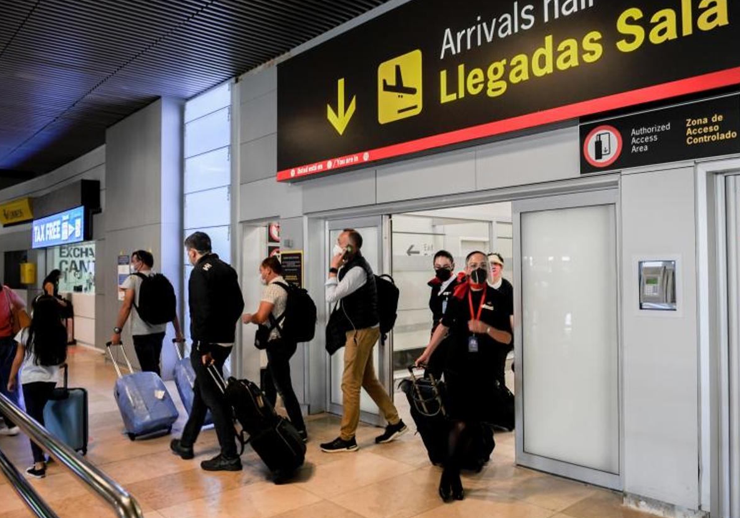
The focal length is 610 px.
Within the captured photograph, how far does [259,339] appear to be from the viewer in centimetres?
474

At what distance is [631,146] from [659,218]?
44 centimetres

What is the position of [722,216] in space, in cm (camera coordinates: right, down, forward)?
(188, -23, 327)

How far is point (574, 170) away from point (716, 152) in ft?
2.63

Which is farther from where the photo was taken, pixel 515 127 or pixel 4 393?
pixel 4 393

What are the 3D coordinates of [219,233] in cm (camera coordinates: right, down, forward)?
(-180, -30, 733)

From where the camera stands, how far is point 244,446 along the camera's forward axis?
4.63 m

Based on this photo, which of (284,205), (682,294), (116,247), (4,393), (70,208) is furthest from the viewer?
(70,208)

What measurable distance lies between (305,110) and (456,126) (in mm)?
1953

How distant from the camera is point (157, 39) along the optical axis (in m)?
6.14

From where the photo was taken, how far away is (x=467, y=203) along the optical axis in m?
4.50

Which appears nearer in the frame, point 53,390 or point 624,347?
point 624,347

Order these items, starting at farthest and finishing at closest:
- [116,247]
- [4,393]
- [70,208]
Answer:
1. [70,208]
2. [116,247]
3. [4,393]

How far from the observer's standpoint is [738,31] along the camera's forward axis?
3013 mm

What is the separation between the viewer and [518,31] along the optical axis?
3.99m

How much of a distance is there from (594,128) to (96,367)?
804 cm

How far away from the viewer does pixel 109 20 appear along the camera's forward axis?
570 centimetres

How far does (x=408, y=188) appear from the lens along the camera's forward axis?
4.85 m

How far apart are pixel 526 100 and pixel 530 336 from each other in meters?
1.56

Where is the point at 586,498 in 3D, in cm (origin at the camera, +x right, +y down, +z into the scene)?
(128, 141, 363)

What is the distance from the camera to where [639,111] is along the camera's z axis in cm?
344

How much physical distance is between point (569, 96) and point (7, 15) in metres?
5.02

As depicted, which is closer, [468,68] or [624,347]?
[624,347]
